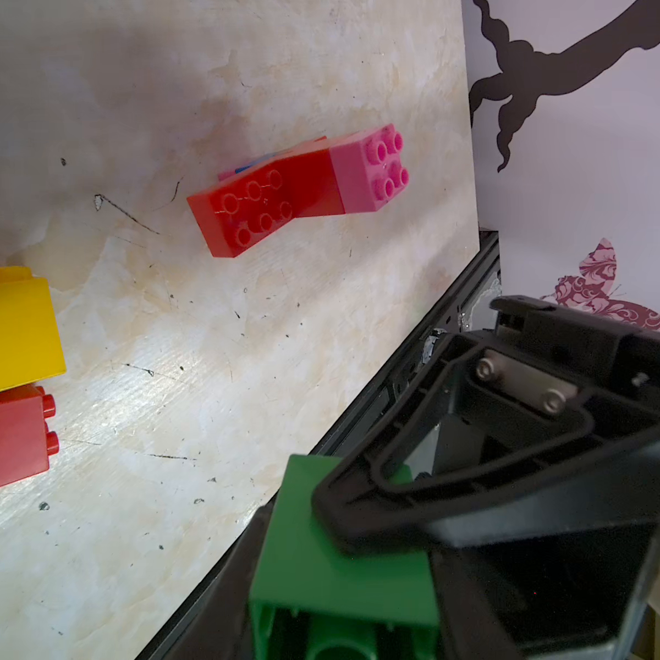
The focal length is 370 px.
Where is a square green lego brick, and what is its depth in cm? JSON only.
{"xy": [365, 601], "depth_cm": 6.5}
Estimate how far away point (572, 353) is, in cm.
12.2
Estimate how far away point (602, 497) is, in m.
0.082
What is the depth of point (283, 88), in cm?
27.4
